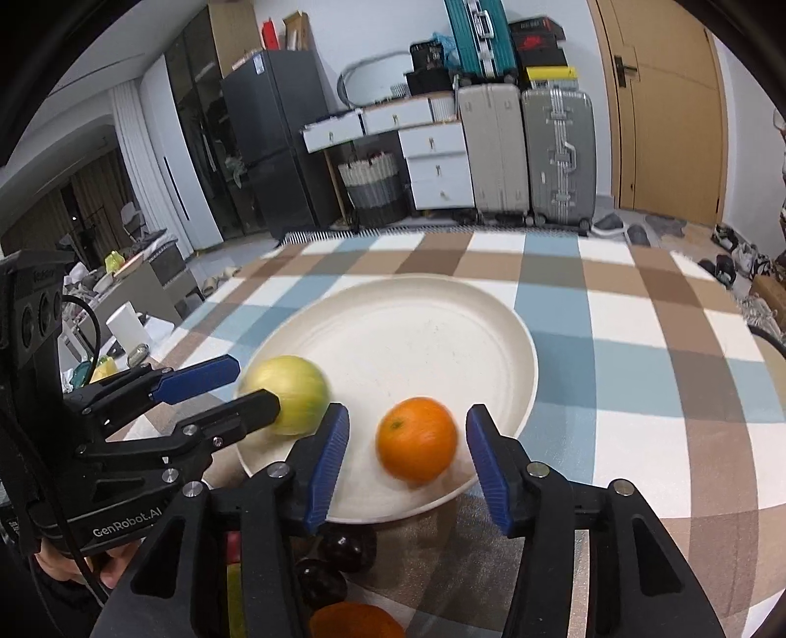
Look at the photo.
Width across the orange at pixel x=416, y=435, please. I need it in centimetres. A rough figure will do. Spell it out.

three centimetres

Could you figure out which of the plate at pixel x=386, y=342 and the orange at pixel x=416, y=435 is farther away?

the plate

